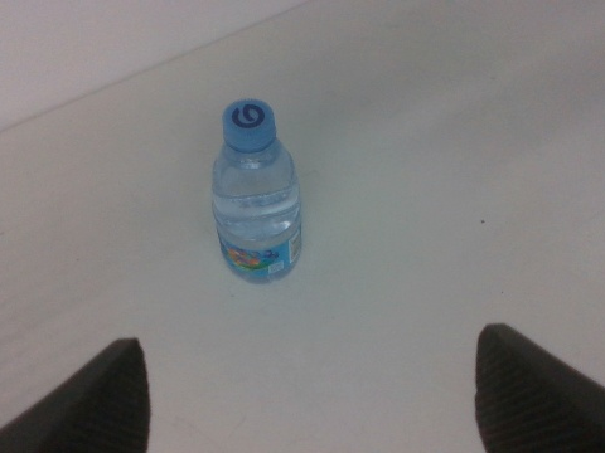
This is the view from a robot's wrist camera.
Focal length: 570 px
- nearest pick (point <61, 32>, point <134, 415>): point <134, 415>
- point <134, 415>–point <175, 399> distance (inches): 13
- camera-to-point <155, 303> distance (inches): 18
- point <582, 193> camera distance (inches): 20
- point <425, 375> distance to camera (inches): 16
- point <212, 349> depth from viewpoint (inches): 17
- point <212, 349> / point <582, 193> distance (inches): 14
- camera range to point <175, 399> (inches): 16
